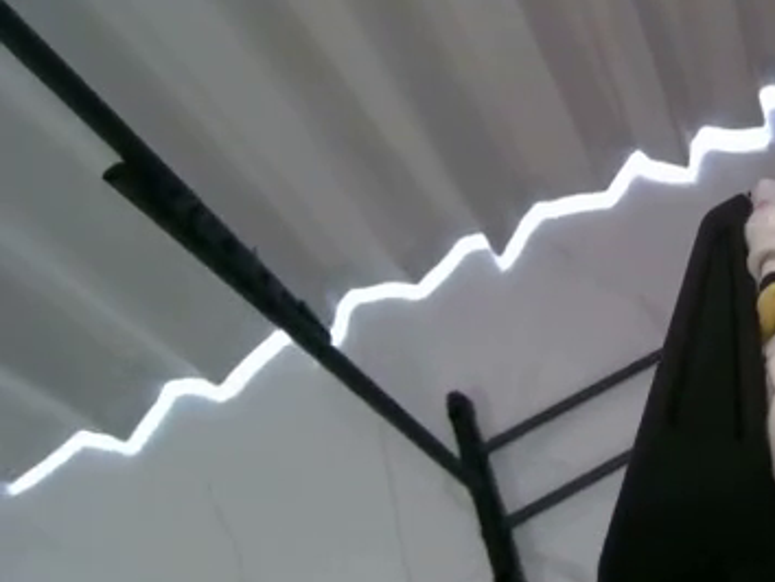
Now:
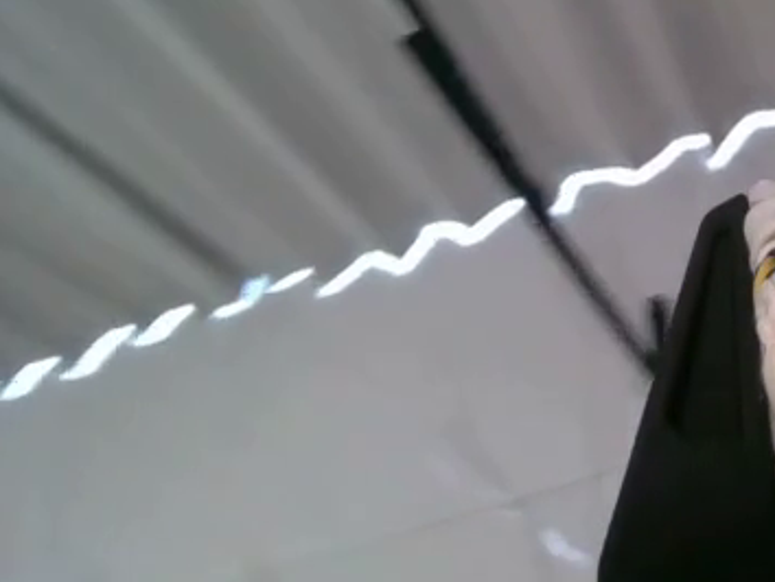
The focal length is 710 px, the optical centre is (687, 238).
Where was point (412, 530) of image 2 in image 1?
out of view
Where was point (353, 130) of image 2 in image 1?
[47, 276]
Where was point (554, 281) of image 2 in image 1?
[337, 405]
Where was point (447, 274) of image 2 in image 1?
[201, 423]
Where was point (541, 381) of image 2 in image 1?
[338, 522]
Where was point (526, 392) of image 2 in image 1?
[321, 539]
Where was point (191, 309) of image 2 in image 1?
out of view
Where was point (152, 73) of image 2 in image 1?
out of view
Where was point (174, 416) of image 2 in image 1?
out of view
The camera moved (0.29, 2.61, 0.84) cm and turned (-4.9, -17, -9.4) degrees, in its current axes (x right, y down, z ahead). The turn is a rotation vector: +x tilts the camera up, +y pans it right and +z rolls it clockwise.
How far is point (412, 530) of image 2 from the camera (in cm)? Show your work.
In image 1: out of view, so can't triangulate
Depth ≈ 119.1 cm
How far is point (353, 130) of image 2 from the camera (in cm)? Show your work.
In image 1: (47, 276)
Lens distortion: too large to triangulate
Depth ≈ 150.8 cm
